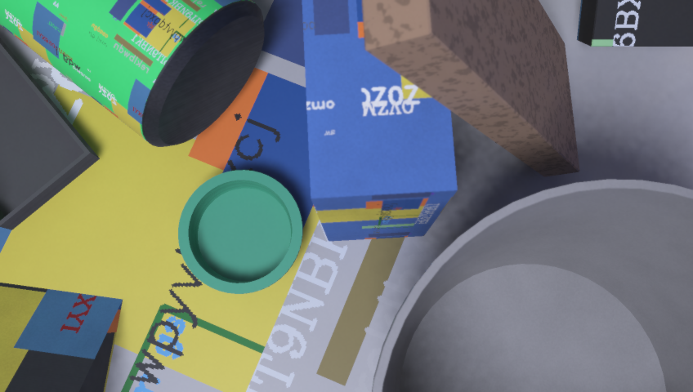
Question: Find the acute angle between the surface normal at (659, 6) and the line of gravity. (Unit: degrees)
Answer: 31°

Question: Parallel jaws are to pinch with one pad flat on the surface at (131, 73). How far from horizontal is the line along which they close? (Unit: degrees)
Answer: 56°

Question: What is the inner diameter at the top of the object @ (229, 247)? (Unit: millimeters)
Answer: 46 millimetres

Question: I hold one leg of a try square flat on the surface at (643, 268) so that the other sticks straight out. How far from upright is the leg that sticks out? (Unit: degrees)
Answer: 82°

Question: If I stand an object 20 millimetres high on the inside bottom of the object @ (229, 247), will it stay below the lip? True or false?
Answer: false

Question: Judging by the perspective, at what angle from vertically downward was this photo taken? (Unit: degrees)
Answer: 10°

